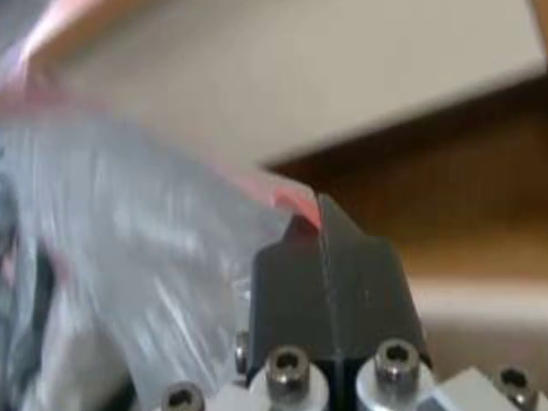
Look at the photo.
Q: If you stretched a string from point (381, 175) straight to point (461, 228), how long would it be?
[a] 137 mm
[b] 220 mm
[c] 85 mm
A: a
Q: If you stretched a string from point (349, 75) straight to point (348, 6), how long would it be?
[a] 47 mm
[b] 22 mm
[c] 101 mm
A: a
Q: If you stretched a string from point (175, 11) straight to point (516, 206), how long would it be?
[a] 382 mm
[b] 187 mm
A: a
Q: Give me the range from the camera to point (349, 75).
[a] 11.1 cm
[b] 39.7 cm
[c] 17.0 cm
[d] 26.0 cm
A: b
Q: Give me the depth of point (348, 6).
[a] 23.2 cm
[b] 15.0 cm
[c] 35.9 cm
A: c
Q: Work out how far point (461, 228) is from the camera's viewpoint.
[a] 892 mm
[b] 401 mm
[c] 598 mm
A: c
